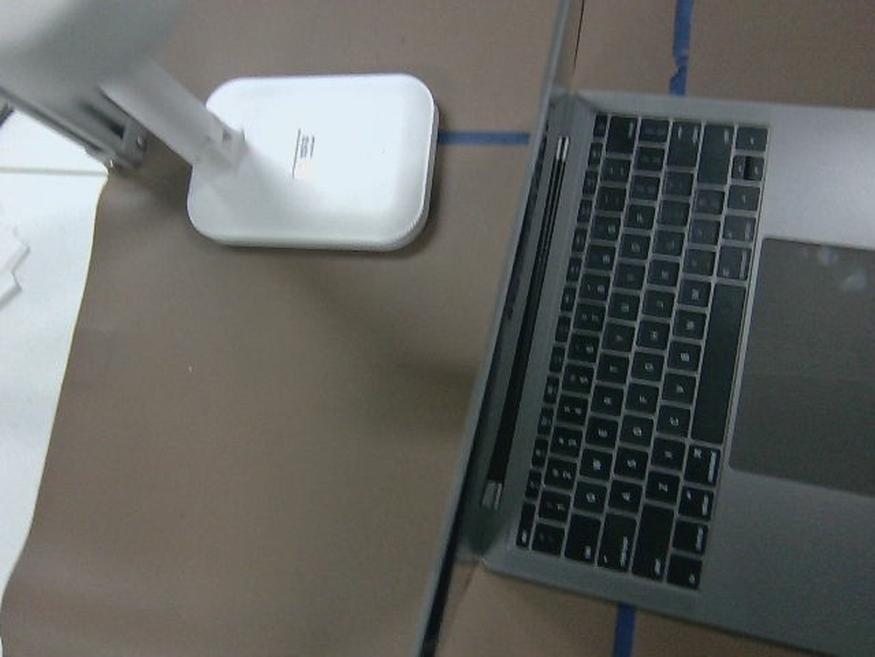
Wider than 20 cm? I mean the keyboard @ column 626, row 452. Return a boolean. False
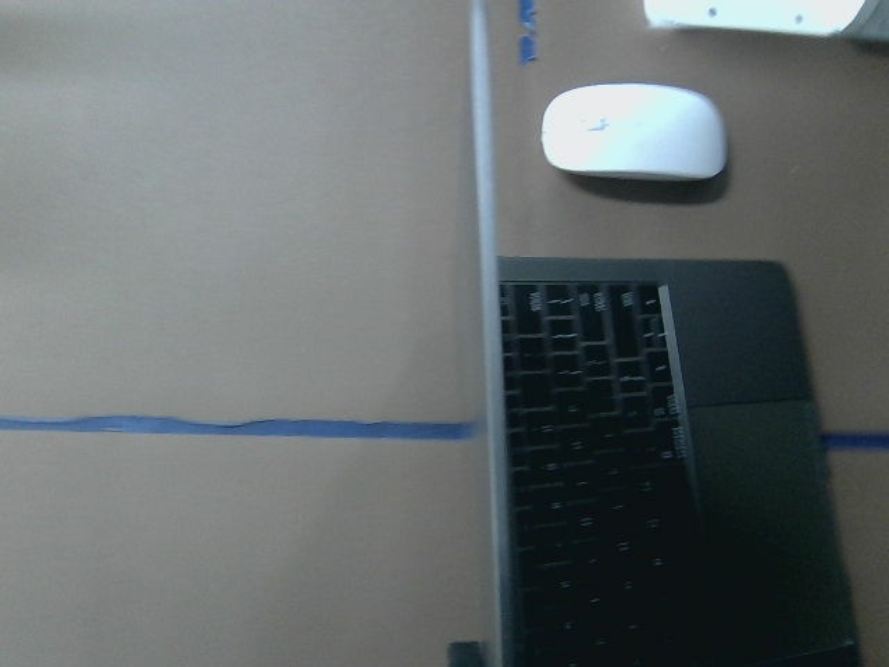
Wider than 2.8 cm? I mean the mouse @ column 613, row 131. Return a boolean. True
